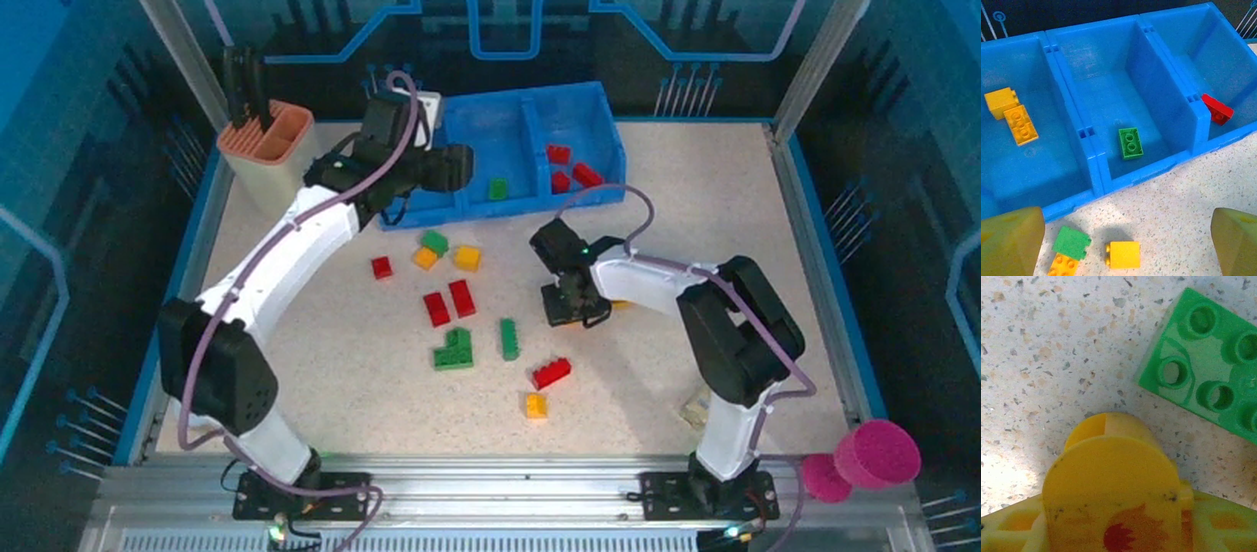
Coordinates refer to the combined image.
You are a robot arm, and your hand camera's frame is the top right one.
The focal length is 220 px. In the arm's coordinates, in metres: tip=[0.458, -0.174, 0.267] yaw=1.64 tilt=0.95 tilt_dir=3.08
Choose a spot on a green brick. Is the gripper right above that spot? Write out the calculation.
Green brick: at (1130, 143)
Going straight down, the gripper lands at: (1095, 241)
Error right in the picture ≈ 0.045 m
Error up in the picture ≈ 0.144 m
Picture right, in the arm's axes = (cos(yaw), sin(yaw)) = (cos(1.64), sin(1.64)) = (-0.069, 0.998)
Picture up, in the arm's axes = (-sin(yaw), cos(yaw)) = (-0.998, -0.069)
Move = error right × picture right + error up × picture up = 0.045 × (-0.069, 0.998) + 0.144 × (-0.998, -0.069) = (-0.147, 0.035) m
New position = tip + move = (0.458, -0.174) + (-0.147, 0.035) = (0.311, -0.139) m
Length of the move = √((-0.147)² + 0.035²) = 0.151 m
Lined up (within 0.02 m)? 0.151 ≥ 0.02, so no
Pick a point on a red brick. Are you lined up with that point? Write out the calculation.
Red brick: at (1217, 109)
Going straight down, the gripper lands at: (1095, 241)
Error right in the picture ≈ 0.202 m
Error up in the picture ≈ 0.219 m
Picture right, in the arm's axes = (cos(yaw), sin(yaw)) = (cos(1.64), sin(1.64)) = (-0.069, 0.998)
Picture up, in the arm's axes = (-sin(yaw), cos(yaw)) = (-0.998, -0.069)
Move = error right × picture right + error up × picture up = 0.202 × (-0.069, 0.998) + 0.219 × (-0.998, -0.069) = (-0.233, 0.186) m
New position = tip + move = (0.458, -0.174) + (-0.233, 0.186) = (0.225, 0.012) m
Length of the move = √((-0.233)² + 0.186²) = 0.298 m
Lined up (within 0.02 m)? 0.298 ≥ 0.02, so no
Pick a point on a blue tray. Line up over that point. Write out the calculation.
Blue tray: at (1092, 166)
Going straight down, the gripper lands at: (1095, 241)
Error right in the picture ≈ -0.014 m
Error up in the picture ≈ 0.074 m
Picture right, in the arm's axes = (cos(yaw), sin(yaw)) = (cos(1.64), sin(1.64)) = (-0.069, 0.998)
Picture up, in the arm's axes = (-sin(yaw), cos(yaw)) = (-0.998, -0.069)
Move = error right × picture right + error up × picture up = -0.014 × (-0.069, 0.998) + 0.074 × (-0.998, -0.069) = (-0.073, -0.019) m
New position = tip + move = (0.458, -0.174) + (-0.073, -0.019) = (0.385, -0.193) m
Length of the move = √((-0.073)² + (-0.019)²) = 0.075 m
Lined up before moving (within 0.02 m)? 0.075 ≥ 0.02, so no
